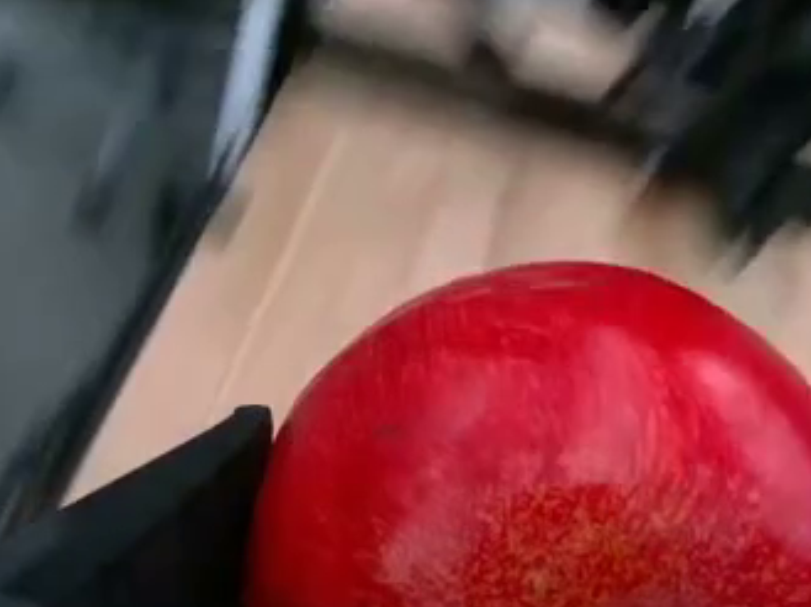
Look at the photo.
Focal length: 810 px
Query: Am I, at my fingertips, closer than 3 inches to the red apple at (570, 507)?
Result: Yes
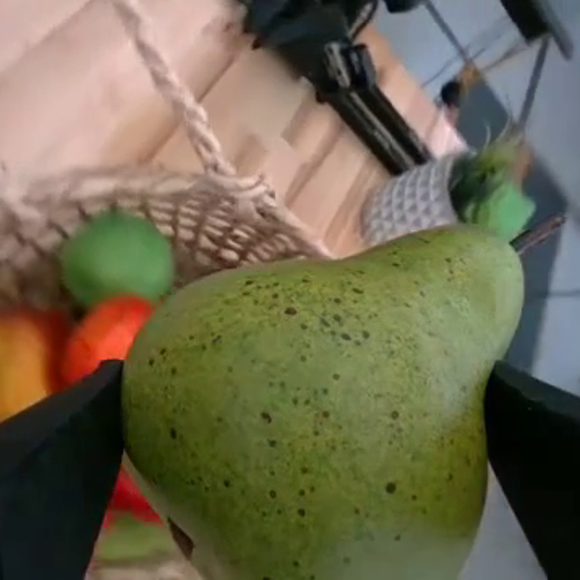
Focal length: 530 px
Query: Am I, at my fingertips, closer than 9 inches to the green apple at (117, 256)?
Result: No
